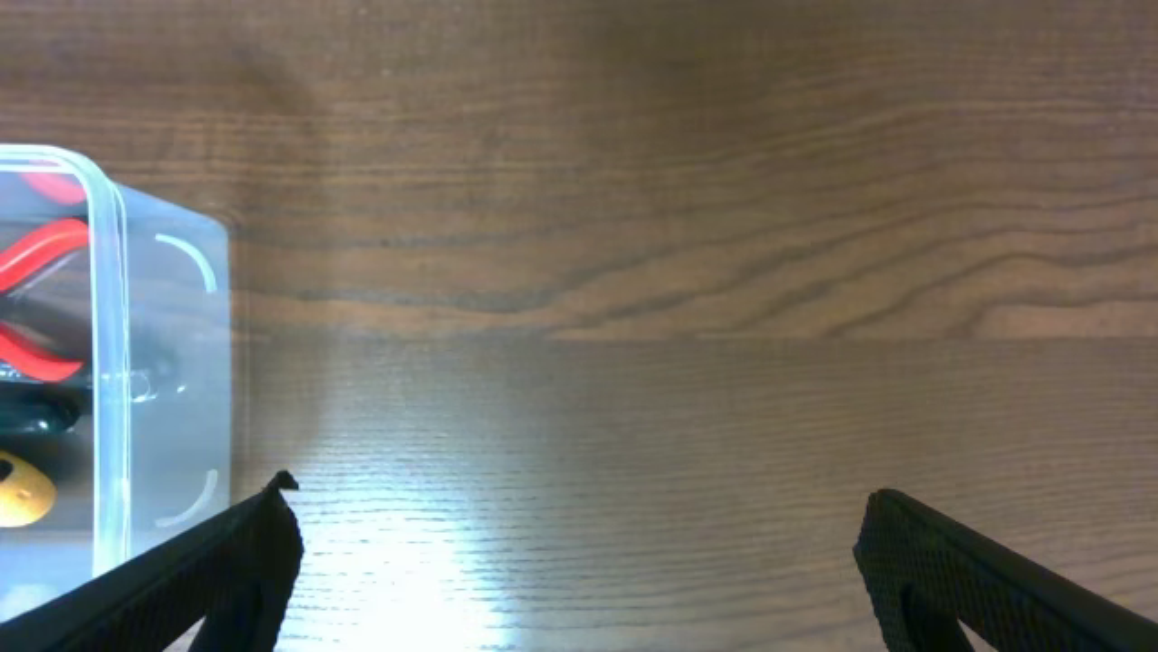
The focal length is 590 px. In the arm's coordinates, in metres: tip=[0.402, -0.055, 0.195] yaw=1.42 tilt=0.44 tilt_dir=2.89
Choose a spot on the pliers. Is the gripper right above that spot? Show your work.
Pliers: at (58, 238)
Going straight down, the gripper lands at: (558, 396)
Offset right in the picture ~ -0.232 m
Offset up in the picture ~ 0.076 m
Picture right, in the arm's axes = (cos(yaw), sin(yaw)) = (cos(1.42), sin(1.42)) = (0.150, 0.989)
Picture up, in the arm's axes = (-sin(yaw), cos(yaw)) = (-0.989, 0.150)
Move = offset right * picture right + offset up * picture up = -0.232 * (0.150, 0.989) + 0.076 * (-0.989, 0.150) = (-0.110, -0.218) m
Target = tip + move = (0.402, -0.055) + (-0.110, -0.218) = (0.292, -0.273) m
Distance to move = sqrt((-0.110)**2 + (-0.218)**2) = 0.244 m
Lined up (within 0.02 m)? 0.244 >= 0.02, so no
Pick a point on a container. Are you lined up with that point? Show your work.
Container: at (167, 287)
Going straight down, the gripper lands at: (558, 396)
Offset right in the picture ~ -0.196 m
Offset up in the picture ~ 0.055 m
Picture right, in the arm's axes = (cos(yaw), sin(yaw)) = (cos(1.42), sin(1.42)) = (0.150, 0.989)
Picture up, in the arm's axes = (-sin(yaw), cos(yaw)) = (-0.989, 0.150)
Move = offset right * picture right + offset up * picture up = -0.196 * (0.150, 0.989) + 0.055 * (-0.989, 0.150) = (-0.084, -0.186) m
Target = tip + move = (0.402, -0.055) + (-0.084, -0.186) = (0.318, -0.241) m
Distance to move = sqrt((-0.084)**2 + (-0.186)**2) = 0.204 m
Lined up (within 0.02 m)? 0.204 >= 0.02, so no
